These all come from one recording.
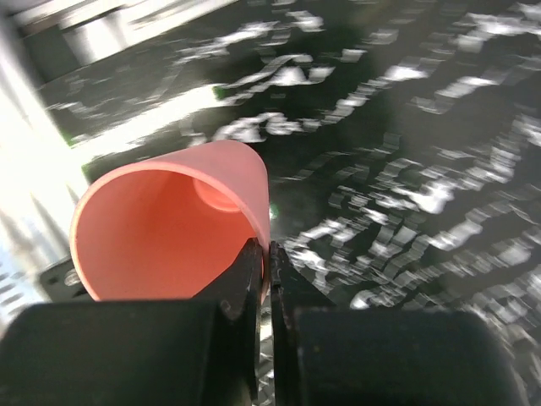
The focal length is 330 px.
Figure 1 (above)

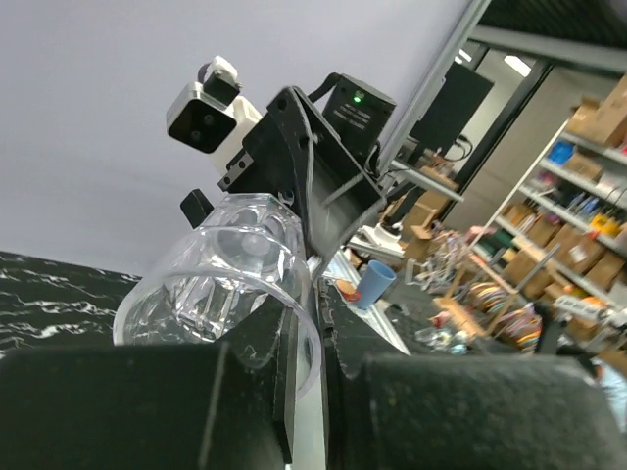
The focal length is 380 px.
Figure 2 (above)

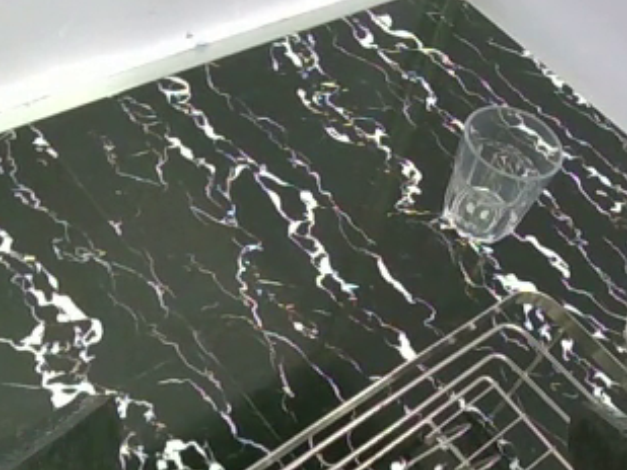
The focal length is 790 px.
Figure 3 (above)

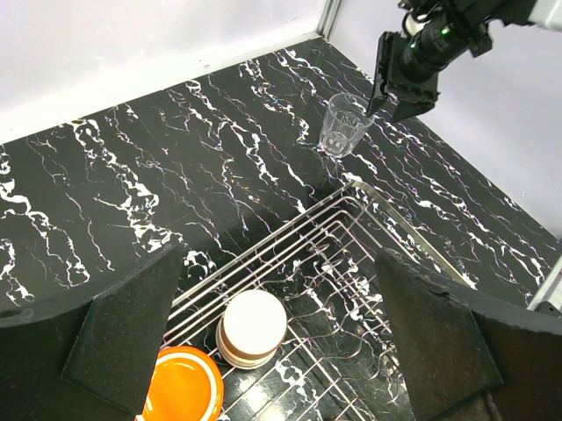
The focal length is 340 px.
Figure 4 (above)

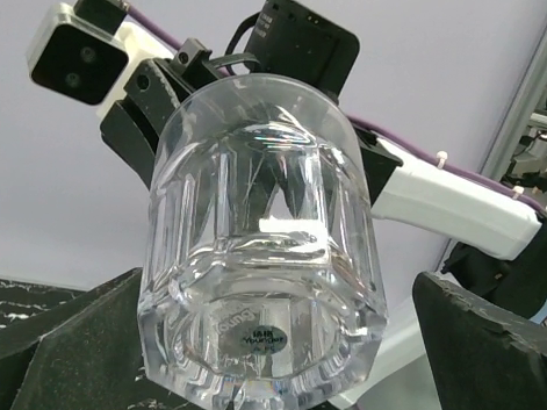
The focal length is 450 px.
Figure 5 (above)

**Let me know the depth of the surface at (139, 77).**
244 mm

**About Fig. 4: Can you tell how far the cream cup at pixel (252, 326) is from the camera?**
342 mm

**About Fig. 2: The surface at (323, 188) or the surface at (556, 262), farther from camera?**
the surface at (556, 262)

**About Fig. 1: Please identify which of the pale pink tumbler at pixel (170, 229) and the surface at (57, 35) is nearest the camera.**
the pale pink tumbler at pixel (170, 229)

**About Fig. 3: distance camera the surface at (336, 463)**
526 mm

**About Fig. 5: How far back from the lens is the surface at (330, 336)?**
118 mm

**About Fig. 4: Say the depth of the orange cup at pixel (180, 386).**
303 mm

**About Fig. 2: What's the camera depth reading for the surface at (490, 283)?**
3632 mm

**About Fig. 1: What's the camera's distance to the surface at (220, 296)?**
82 mm

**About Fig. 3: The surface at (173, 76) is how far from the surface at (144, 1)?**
68 mm

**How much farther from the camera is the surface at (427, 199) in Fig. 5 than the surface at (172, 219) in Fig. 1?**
169 mm

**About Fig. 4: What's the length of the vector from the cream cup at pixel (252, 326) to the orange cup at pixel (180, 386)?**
83 mm

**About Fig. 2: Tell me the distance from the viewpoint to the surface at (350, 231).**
233 mm

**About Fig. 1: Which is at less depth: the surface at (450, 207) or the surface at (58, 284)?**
the surface at (58, 284)

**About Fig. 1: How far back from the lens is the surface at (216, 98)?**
282 mm

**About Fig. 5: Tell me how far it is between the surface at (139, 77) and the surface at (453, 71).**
543 mm

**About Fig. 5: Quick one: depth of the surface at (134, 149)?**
245 mm

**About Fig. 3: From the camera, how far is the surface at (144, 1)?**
724 mm

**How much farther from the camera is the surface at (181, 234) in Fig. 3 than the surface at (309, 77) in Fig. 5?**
333 mm

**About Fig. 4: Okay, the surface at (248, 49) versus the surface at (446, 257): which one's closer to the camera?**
the surface at (446, 257)

